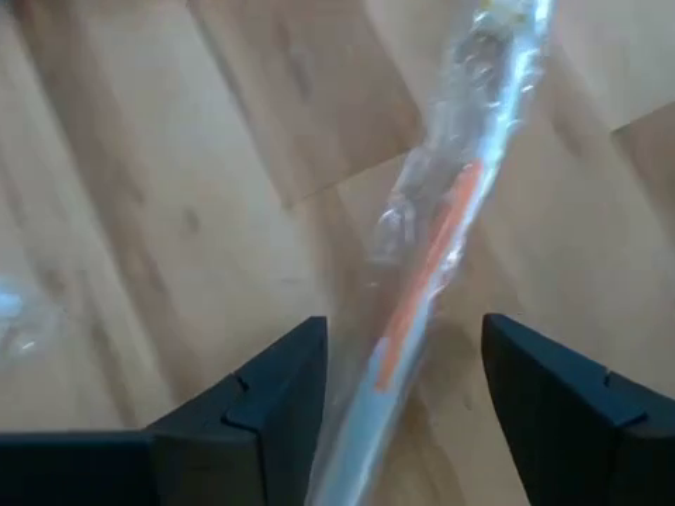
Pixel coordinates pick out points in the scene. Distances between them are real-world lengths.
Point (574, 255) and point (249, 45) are 103 millimetres apart.
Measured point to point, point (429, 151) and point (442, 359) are 54 millimetres apart.
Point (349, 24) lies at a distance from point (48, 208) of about 93 millimetres.
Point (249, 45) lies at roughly 126 millimetres from the camera.
